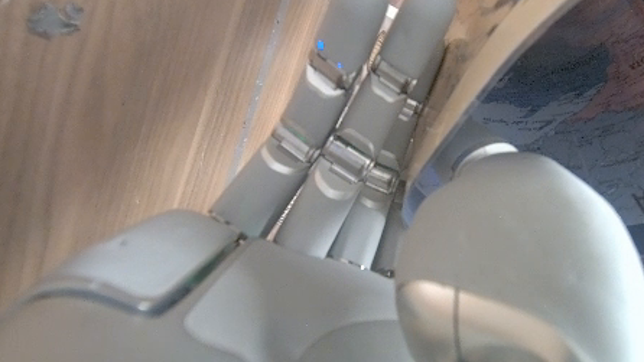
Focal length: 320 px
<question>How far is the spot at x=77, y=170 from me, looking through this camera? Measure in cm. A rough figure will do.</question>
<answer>Maybe 21 centimeters.</answer>
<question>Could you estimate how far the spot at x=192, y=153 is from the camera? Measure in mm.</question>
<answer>Somewhere near 304 millimeters.</answer>
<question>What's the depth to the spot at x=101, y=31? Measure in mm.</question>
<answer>Its depth is about 186 millimeters.</answer>
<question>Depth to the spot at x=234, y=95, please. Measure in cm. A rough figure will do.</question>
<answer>The camera is 33 centimeters from the spot at x=234, y=95.</answer>
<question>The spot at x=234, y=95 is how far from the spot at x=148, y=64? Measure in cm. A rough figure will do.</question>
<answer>Around 11 centimeters, point to point.</answer>
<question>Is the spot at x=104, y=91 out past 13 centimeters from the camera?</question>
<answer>yep</answer>
